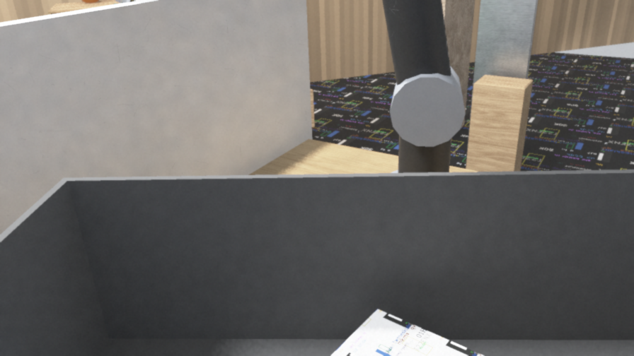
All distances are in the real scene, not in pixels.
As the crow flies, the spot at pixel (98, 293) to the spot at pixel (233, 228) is 14.7 cm.
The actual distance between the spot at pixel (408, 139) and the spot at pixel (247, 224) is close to 27.2 cm.
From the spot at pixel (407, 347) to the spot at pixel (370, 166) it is 47.8 cm.
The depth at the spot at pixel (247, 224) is 44.3 cm.
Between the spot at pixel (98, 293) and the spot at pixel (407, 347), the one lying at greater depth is the spot at pixel (98, 293).
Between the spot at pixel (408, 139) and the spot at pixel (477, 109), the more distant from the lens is the spot at pixel (477, 109).
